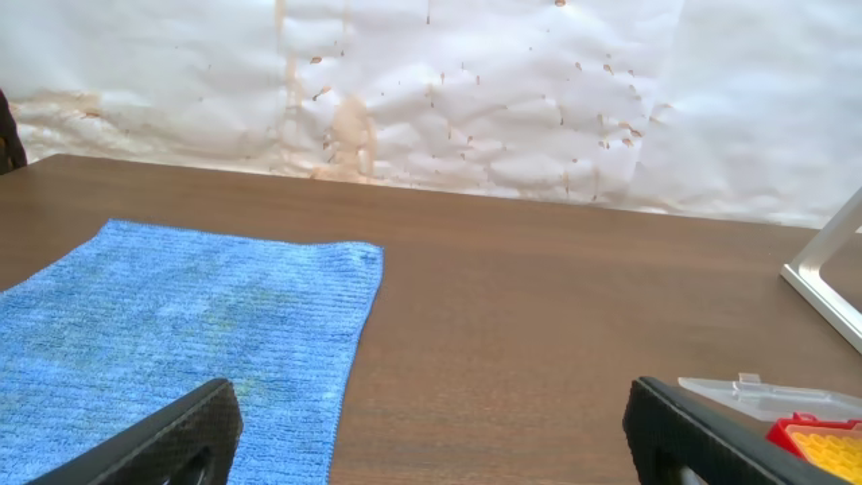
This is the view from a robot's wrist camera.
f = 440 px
Q1. Turn this picture through a half turn: is the cloth at <177, 336> then on the right or left of it?
A1. right

Q2. Should the camera swing right or left to bring the tip box at <815, 438> toward the centre of the view?
A2. right

